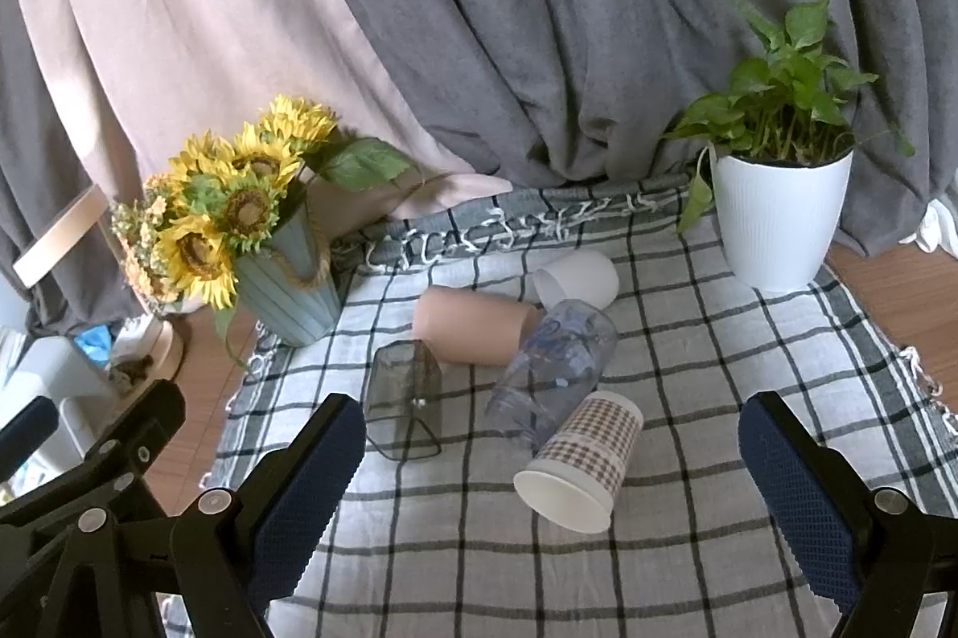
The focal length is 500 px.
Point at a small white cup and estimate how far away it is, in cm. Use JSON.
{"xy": [585, 276], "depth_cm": 46.2}
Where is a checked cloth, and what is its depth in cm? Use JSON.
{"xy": [443, 616], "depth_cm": 28.7}
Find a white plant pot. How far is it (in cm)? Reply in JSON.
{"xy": [778, 214], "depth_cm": 40.1}
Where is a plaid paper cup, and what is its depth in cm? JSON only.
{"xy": [573, 482], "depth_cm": 29.4}
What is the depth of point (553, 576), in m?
0.302
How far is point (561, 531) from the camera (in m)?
0.330
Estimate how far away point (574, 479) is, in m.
0.296
